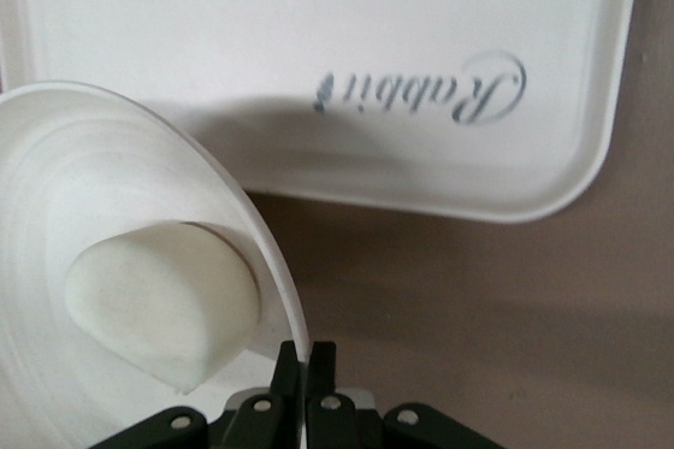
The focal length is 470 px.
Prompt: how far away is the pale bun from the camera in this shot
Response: The distance from the camera to the pale bun is 6.1 inches.

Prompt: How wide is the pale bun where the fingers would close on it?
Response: A gripper closing on the pale bun needs an opening of about 2.5 inches.

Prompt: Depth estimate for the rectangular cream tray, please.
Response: The rectangular cream tray is at a depth of 7.8 inches.

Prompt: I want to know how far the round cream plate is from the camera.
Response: The distance from the camera to the round cream plate comes out to 8.5 inches.

